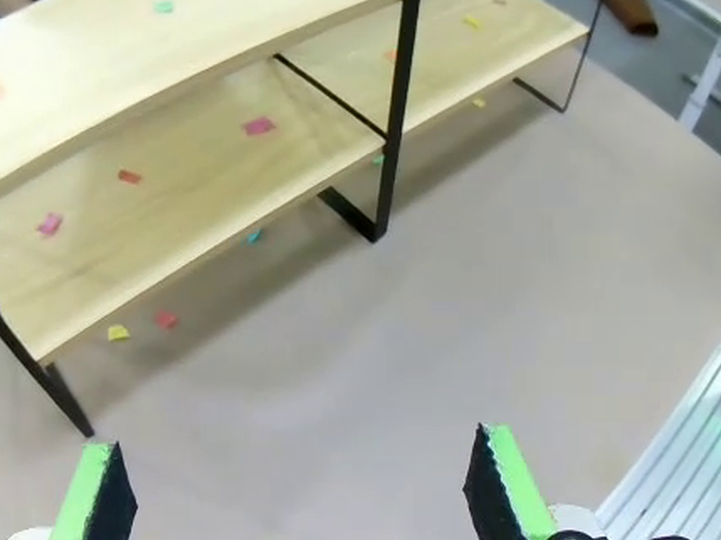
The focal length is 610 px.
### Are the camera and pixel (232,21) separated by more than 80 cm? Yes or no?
no

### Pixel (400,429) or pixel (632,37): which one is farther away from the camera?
pixel (632,37)

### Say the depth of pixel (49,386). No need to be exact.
about 46 cm

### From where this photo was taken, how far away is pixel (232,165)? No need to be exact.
about 58 cm

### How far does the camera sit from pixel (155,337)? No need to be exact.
about 64 cm

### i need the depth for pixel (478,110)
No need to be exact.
about 90 cm

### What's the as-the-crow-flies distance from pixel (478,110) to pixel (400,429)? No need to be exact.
about 52 cm

